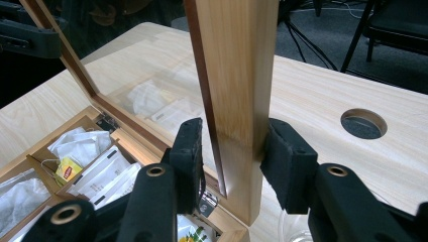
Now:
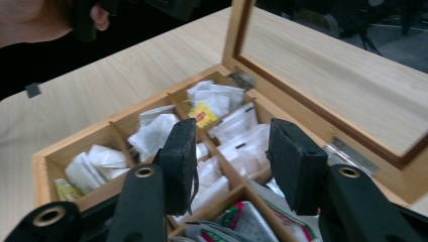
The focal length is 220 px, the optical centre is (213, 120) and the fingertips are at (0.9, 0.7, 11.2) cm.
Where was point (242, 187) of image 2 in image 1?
out of view
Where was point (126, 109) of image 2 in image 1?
out of view
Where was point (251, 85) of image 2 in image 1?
[117, 124]
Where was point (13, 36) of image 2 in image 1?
out of view
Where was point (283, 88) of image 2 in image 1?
[134, 126]
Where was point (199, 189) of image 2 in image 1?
out of view
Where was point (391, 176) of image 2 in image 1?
[226, 204]
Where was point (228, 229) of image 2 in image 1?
out of view
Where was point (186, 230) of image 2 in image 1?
out of view
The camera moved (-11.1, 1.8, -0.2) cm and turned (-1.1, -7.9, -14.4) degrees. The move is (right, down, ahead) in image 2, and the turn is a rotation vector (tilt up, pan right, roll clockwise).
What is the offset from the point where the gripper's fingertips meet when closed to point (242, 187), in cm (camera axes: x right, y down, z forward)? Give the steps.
In image 1: out of view, so can't triangulate
Estimated depth ≈ 16.8 cm
Right of the camera = (x − centre x) × depth ÷ focal length = (242 − 213) × 16.8 ÷ 220 = 2.2 cm
Down from the camera = (y − centre y) × depth ÷ focal length = (187 − 120) × 16.8 ÷ 220 = 5.1 cm
Offset = (right, down, depth) − fingertips = (2.2, 5.1, 16.8) − (0.9, 0.7, 11.2) = (1.3, 4.4, 5.6) cm
Between the fingers? no
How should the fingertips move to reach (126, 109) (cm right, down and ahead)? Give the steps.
In image 1: out of view, so can't triangulate
Estimated depth ≈ 24.3 cm
Right of the camera = (x − centre x) × depth ÷ focal length = (126 − 213) × 24.3 ÷ 220 = -9.6 cm
Down from the camera = (y − centre y) × depth ÷ focal length = (109 − 120) × 24.3 ÷ 220 = -1.2 cm
Offset = (right, down, depth) − fingertips = (-9.6, -1.2, 24.3) − (0.9, 0.7, 11.2) = (-10.5, -1.9, 13.1) cm
Between the fingers? no
